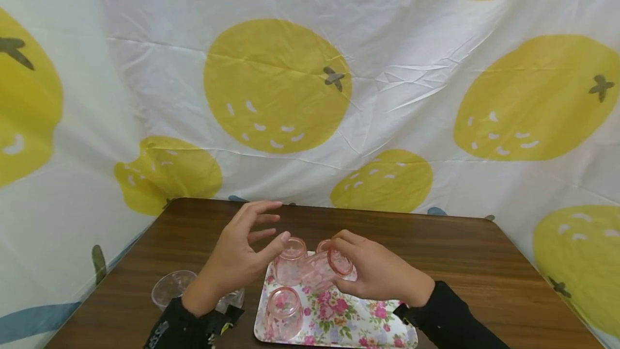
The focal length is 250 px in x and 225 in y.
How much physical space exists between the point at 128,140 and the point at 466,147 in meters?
0.82

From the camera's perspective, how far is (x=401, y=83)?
53.7 cm

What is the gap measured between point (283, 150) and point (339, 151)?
0.478ft

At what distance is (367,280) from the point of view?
0.36 m

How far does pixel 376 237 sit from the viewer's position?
2.135 feet

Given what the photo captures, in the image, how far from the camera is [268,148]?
644mm

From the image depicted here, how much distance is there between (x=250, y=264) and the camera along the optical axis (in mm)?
314

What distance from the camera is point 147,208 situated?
66.1 centimetres

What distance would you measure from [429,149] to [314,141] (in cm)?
31.7

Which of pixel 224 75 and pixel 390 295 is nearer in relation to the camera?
pixel 390 295

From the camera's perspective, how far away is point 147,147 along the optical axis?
0.59 m

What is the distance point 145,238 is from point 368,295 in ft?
1.83

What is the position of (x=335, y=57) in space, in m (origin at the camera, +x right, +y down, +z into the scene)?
(0.042, -0.261, 0.498)

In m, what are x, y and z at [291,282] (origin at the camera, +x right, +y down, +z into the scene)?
(-0.048, 0.256, 0.538)

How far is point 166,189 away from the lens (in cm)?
69.9

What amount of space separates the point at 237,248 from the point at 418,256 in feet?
1.61

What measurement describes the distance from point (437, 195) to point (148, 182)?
81.7 centimetres

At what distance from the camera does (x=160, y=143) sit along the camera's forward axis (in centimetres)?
59.4

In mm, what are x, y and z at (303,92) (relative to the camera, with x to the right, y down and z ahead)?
(-24, -202, 547)

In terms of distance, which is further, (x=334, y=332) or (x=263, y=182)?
(x=263, y=182)

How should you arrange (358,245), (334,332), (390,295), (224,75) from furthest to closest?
(224,75)
(334,332)
(358,245)
(390,295)

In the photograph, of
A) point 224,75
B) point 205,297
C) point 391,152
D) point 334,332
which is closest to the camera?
point 205,297

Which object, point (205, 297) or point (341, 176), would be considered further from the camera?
point (341, 176)
